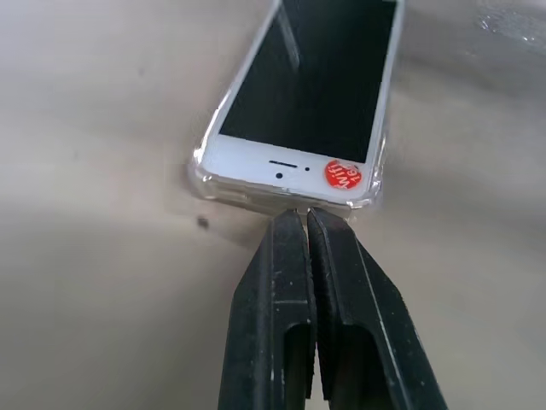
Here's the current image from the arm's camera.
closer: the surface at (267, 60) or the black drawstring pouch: not in view
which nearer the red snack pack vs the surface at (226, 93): red snack pack not found
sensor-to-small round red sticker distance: 10.8 cm
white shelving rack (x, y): no white shelving rack visible
